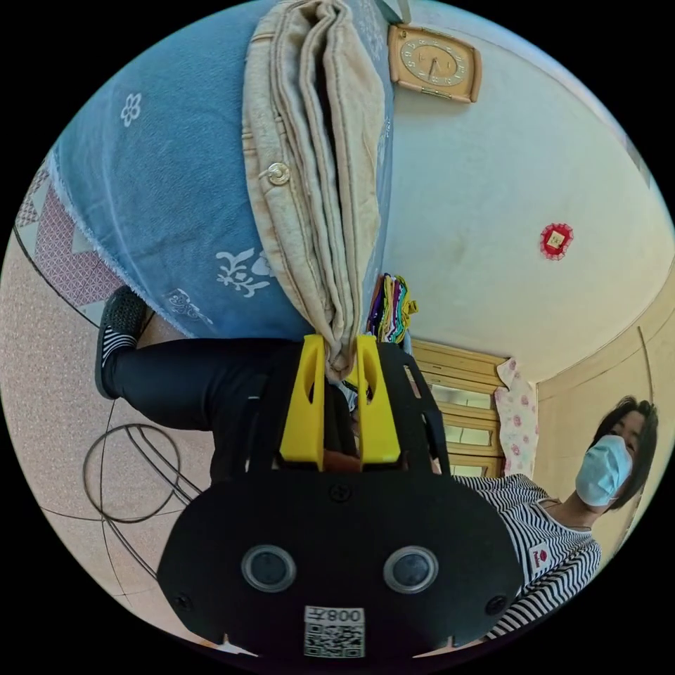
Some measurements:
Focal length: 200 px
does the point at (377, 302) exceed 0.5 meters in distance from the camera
Yes
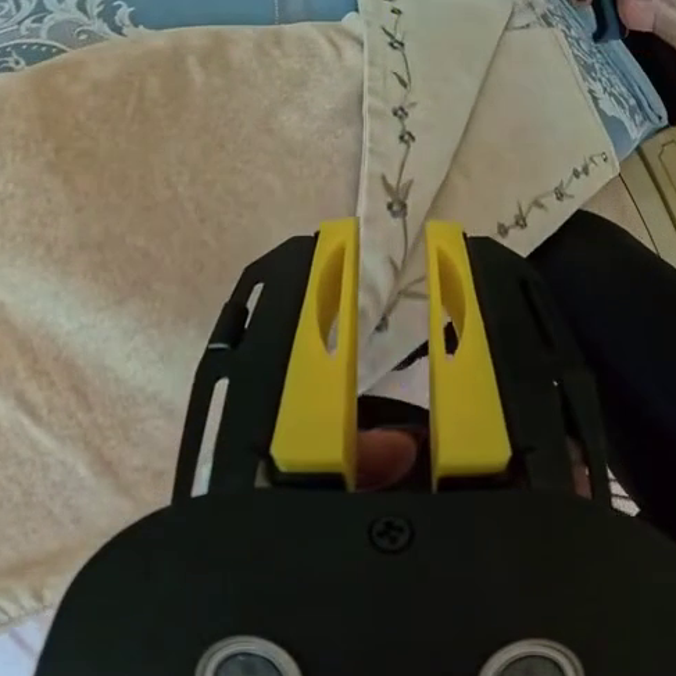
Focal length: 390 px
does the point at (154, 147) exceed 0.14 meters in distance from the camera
Yes
